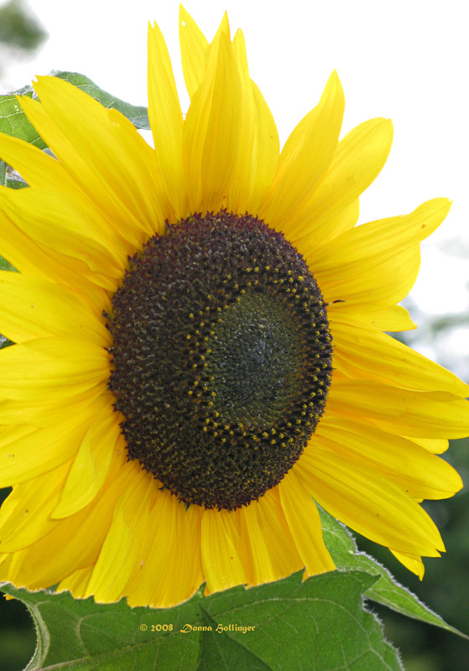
what is distance of the yellow petal seen at (166, 120) to the camera
Use cm. A rough figure will do. Say it as you would aloud.
Thirty-eight centimetres
If I'm looking through this camera, how far away is the dark brown disk floret, in cm? A rough figure will do. Say it as you would aloud.
Thirty-eight centimetres
How far back from the lens is point (294, 233), in cm? A rough figure will do. Say it as you would aloud.
Forty-three centimetres
